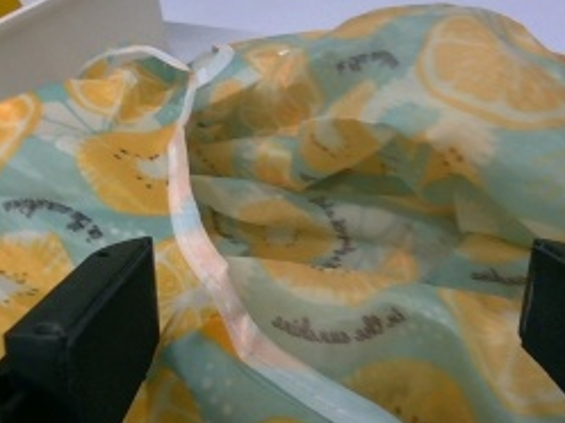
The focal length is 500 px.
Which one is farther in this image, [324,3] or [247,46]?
[324,3]

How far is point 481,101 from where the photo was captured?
0.133m

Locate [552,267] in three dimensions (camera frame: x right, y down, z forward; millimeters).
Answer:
(47, 10, 84)

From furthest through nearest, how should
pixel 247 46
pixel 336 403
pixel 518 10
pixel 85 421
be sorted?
pixel 518 10 → pixel 247 46 → pixel 336 403 → pixel 85 421

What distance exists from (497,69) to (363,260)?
0.089 metres

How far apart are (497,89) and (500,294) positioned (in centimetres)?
5.9

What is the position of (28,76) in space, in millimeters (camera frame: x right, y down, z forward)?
(-145, -77, 289)

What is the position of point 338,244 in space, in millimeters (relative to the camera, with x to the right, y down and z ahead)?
(23, 14, 204)

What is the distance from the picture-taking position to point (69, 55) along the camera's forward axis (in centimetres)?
30.9

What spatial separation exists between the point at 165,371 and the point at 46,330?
0.053 m

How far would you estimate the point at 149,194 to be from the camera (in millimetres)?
154

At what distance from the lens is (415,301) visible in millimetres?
129

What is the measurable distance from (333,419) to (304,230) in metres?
0.105

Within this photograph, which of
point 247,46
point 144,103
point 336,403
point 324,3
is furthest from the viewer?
point 324,3

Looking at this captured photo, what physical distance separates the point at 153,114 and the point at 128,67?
22mm

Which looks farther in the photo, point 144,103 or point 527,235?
point 144,103

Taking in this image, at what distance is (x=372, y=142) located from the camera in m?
0.155

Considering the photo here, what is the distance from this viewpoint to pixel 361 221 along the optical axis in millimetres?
199

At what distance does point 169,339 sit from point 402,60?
4.24 inches

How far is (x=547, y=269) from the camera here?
85 millimetres

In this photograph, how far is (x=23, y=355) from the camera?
0.209 ft

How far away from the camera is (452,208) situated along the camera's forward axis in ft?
0.533

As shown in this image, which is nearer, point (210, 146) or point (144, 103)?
point (144, 103)
